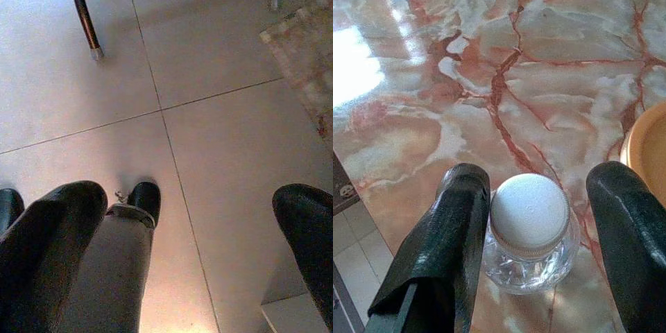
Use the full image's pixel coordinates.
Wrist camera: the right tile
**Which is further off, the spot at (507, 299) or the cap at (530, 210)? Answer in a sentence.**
Comparing the cap at (530, 210) and the spot at (507, 299), the more distant object is the spot at (507, 299).

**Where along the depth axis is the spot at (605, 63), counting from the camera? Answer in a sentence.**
The camera is separated from the spot at (605, 63) by 29.4 cm.

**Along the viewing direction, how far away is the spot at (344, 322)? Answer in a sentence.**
The estimated depth of the spot at (344, 322) from the camera is 86.2 cm.

